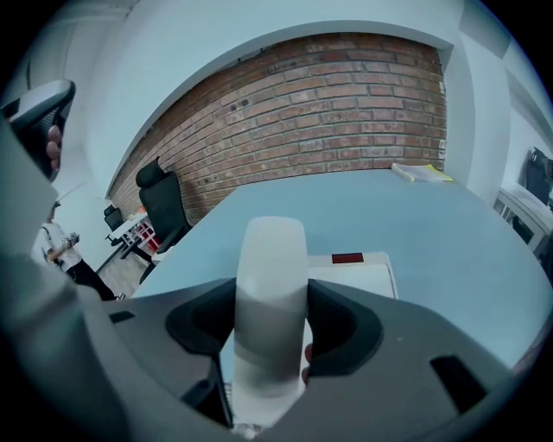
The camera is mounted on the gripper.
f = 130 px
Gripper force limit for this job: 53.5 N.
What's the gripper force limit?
The gripper force limit is 53.5 N.
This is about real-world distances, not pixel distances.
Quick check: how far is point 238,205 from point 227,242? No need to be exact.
It's about 9 inches.
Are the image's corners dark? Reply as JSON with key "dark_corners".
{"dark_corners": true}
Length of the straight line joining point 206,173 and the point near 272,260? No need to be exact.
Straight line: 37 inches.
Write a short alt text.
A gripper holds a white, rounded object over a pale blue table in a bright room.
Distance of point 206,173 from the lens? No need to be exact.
Looks like 32 inches.
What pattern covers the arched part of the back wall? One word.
Brick
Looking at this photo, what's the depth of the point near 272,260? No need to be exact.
The depth is 3 inches.
